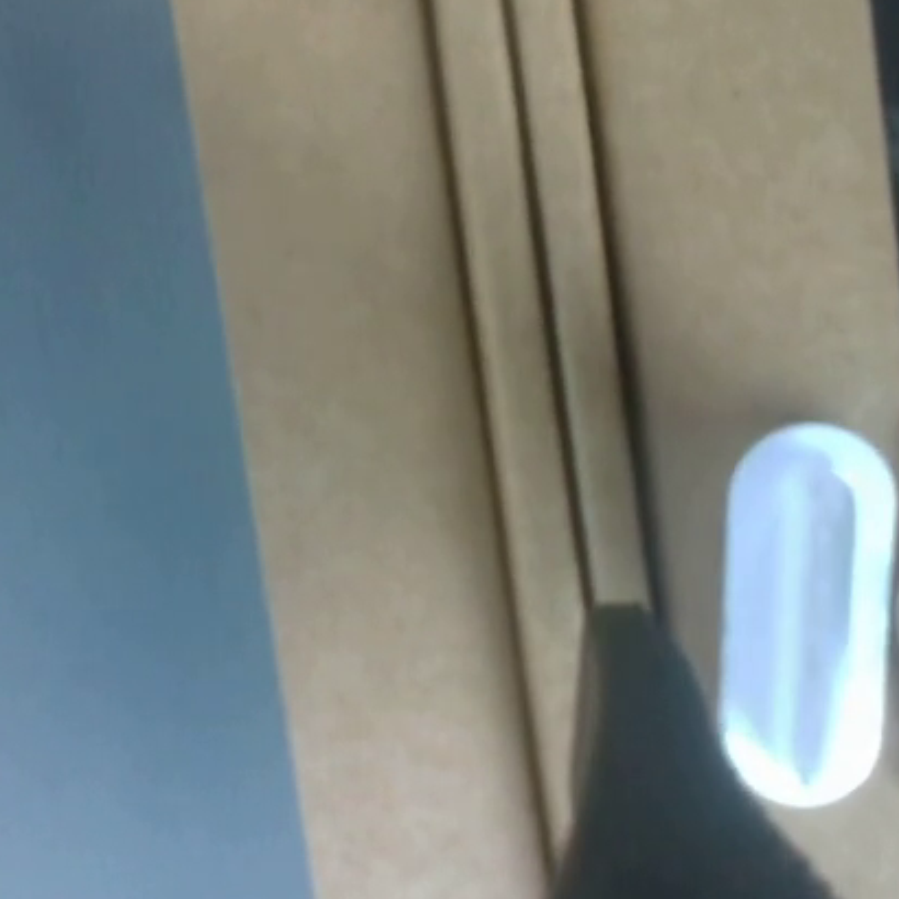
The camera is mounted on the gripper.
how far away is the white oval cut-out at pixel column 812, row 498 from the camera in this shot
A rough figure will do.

0.13 m

